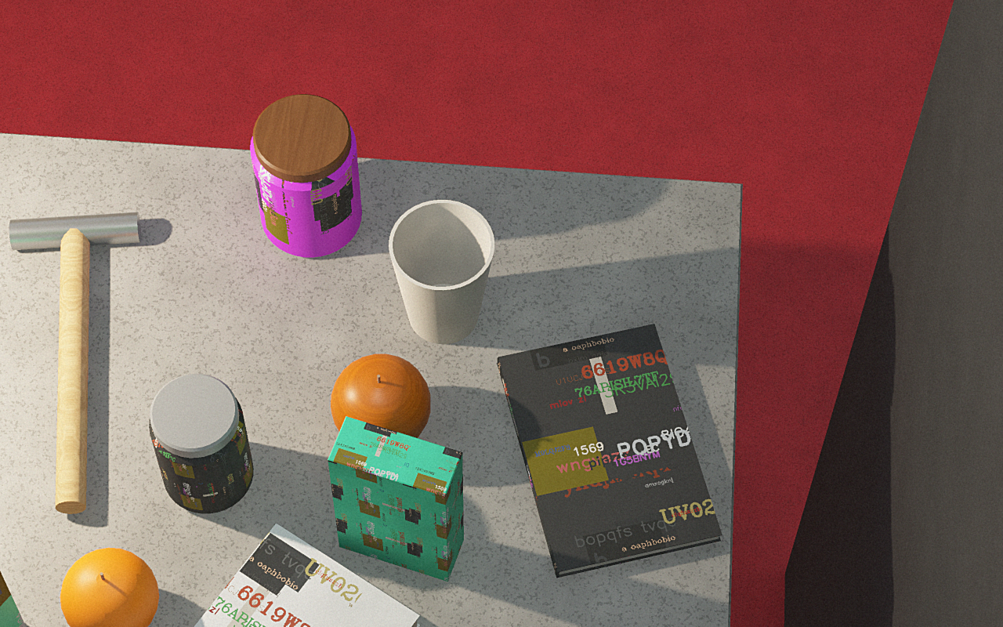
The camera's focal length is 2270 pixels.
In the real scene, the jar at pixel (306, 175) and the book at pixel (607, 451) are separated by 1.1 ft, point to point.
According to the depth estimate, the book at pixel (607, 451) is 6.2 ft from the camera.
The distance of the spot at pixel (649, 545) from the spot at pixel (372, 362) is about 0.9 ft.
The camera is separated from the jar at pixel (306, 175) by 6.1 ft.
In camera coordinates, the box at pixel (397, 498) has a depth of 5.6 ft.
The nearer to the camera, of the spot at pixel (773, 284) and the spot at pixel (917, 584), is the spot at pixel (917, 584).
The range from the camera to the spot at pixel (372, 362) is 6.1 ft.
